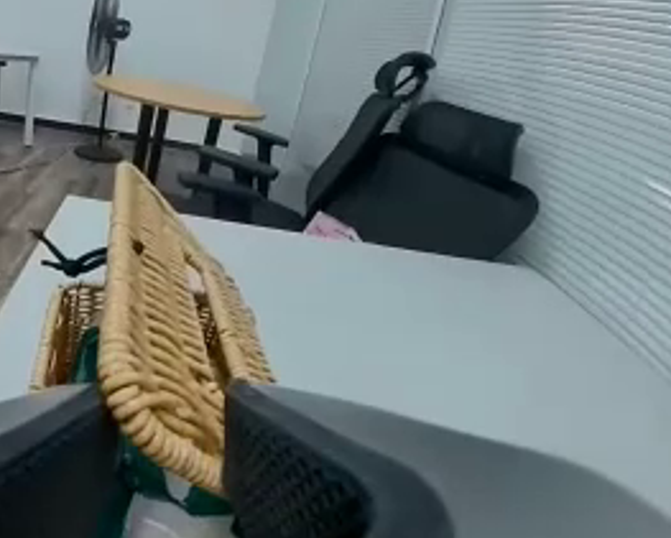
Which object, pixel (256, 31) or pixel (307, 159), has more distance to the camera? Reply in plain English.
That would be pixel (256, 31).
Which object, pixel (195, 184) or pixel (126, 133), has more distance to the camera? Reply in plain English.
That would be pixel (126, 133).
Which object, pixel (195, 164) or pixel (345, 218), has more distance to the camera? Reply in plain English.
That would be pixel (195, 164).
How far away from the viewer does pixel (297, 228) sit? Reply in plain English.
Estimated at 1.43 metres.
